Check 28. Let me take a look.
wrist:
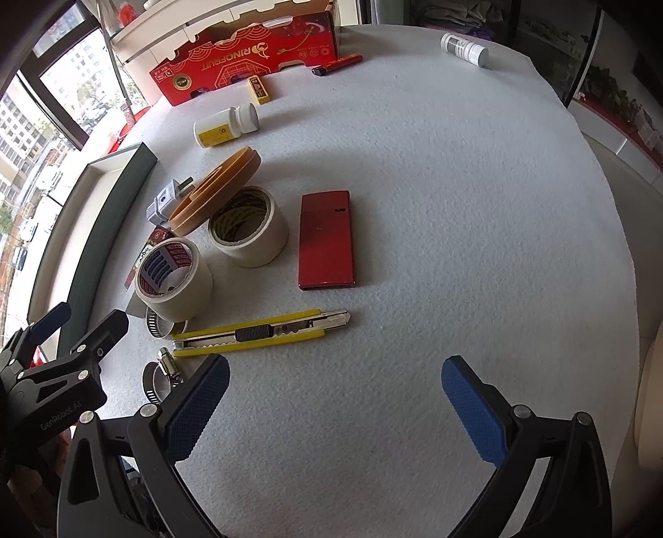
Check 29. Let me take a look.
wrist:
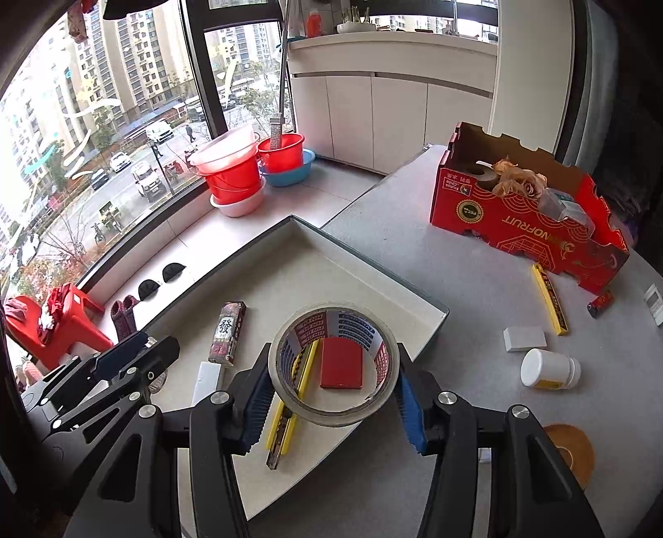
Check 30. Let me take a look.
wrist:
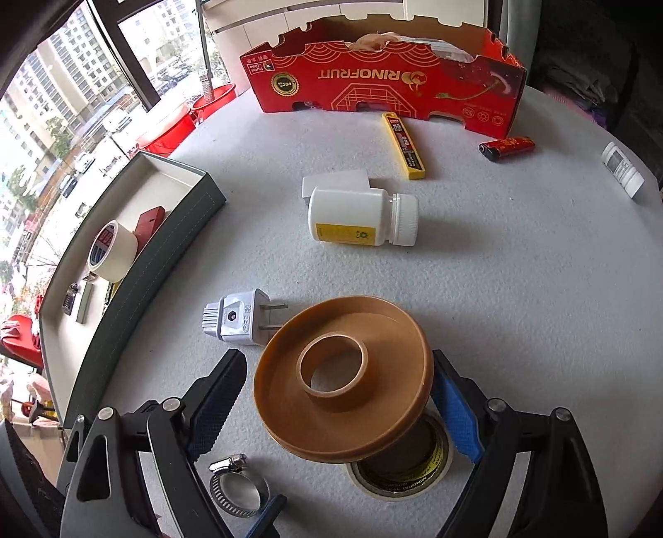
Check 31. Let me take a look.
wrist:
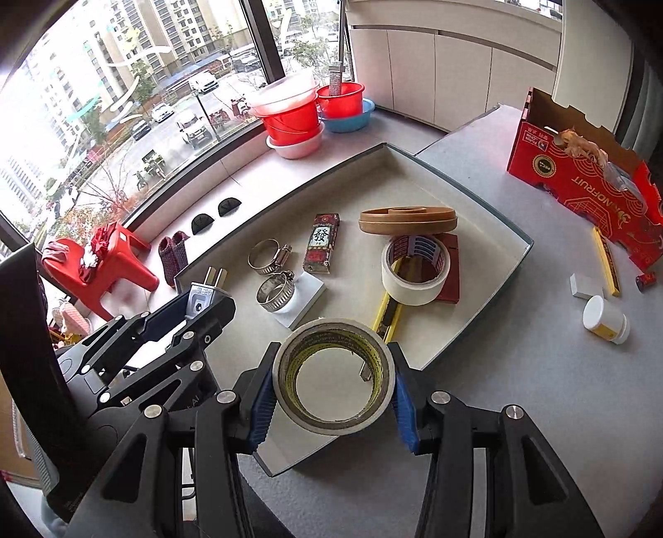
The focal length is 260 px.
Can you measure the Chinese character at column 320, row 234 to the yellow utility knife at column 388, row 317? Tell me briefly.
Just about 4.0 in.
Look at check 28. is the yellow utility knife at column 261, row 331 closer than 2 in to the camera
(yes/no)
No
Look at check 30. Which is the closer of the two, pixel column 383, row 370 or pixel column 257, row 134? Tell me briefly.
Should be pixel column 383, row 370.
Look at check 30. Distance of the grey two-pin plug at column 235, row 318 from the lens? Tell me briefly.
Its depth is about 5.5 in.
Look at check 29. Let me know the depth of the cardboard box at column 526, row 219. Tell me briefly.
Depth: 9.0 in.
